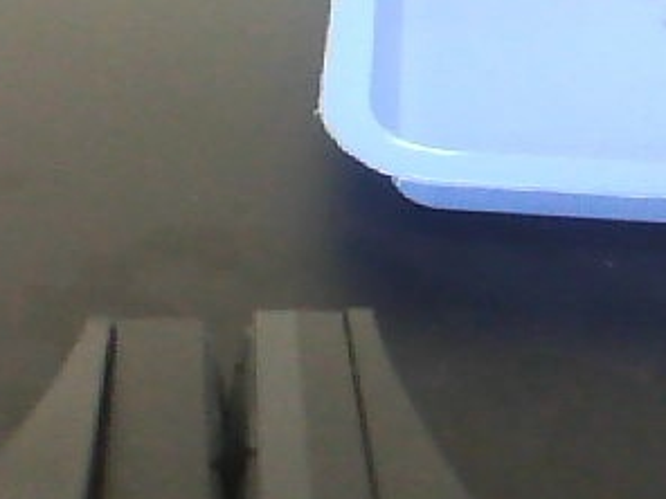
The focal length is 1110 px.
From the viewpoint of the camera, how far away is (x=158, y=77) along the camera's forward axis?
1.251 ft

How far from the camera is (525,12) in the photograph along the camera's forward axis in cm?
40.8

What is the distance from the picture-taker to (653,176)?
0.298 meters

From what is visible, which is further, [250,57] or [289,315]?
[250,57]

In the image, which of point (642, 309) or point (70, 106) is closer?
point (642, 309)

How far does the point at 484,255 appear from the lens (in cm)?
31.9

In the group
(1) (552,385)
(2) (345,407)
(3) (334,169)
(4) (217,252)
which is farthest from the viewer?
(3) (334,169)

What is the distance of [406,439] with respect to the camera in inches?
3.78

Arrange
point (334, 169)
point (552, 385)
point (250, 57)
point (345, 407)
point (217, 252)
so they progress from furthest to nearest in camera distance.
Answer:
point (250, 57) → point (334, 169) → point (217, 252) → point (552, 385) → point (345, 407)

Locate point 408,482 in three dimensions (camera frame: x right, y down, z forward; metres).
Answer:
(0.006, 0.018, 0.091)

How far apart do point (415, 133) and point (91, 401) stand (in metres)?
0.266

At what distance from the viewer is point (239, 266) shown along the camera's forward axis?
315 mm

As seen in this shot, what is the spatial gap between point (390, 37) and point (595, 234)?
11.1 cm

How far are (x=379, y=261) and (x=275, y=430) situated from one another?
0.728 ft

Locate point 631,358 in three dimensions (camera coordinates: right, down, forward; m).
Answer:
(0.074, 0.027, 0.295)

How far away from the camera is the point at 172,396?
102 mm

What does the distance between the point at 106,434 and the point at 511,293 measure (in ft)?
0.735

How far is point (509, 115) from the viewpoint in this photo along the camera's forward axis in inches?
14.31

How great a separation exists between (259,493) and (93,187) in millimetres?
262

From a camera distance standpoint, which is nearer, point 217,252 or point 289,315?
point 289,315

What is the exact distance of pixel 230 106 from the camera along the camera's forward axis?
36.8 centimetres

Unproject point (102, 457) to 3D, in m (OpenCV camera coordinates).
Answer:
(-0.019, 0.017, 0.094)
